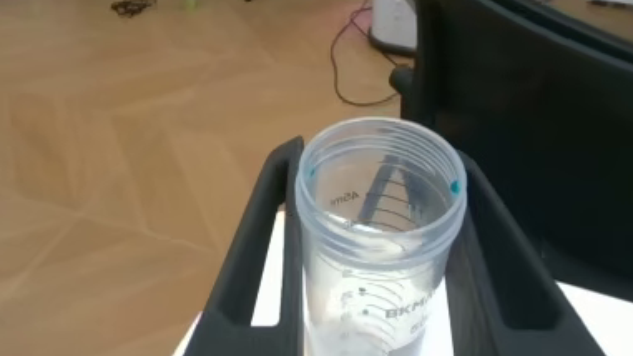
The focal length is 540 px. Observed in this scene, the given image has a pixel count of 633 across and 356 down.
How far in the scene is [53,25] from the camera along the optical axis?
205.7cm

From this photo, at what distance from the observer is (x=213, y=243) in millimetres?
1261

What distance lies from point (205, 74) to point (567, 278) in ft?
4.766

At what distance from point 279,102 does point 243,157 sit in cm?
27.1

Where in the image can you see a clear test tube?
(376, 285)

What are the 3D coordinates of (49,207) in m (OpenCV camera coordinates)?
(-0.680, 0.074, 1.361)

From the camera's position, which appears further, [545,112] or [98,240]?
[98,240]

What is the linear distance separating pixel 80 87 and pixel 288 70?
0.680 meters

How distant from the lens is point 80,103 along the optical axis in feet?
5.517

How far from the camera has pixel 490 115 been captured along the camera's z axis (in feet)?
1.924

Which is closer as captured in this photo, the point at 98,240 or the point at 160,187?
the point at 98,240

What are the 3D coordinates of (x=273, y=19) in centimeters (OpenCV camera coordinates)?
(-16.5, -60.6, 205.6)

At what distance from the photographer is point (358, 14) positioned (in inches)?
81.94

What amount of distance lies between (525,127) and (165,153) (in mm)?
1149

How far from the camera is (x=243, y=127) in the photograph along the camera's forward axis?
5.198 feet

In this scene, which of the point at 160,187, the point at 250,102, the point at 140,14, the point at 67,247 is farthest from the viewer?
the point at 140,14

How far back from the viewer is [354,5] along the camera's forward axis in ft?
6.984

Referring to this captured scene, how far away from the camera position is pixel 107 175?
4.730 feet
